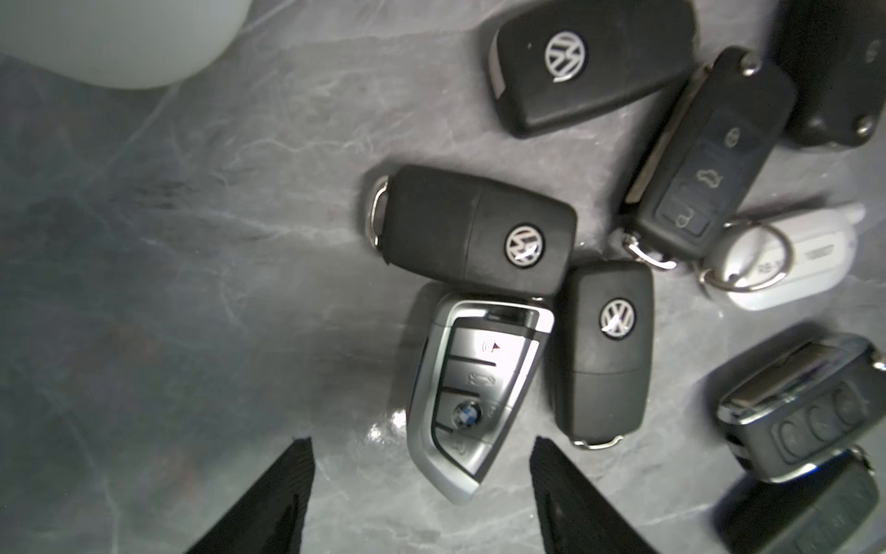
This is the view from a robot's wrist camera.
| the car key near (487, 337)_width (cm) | 3.6 |
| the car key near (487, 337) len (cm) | 6.4 |
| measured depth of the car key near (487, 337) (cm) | 10.4 |
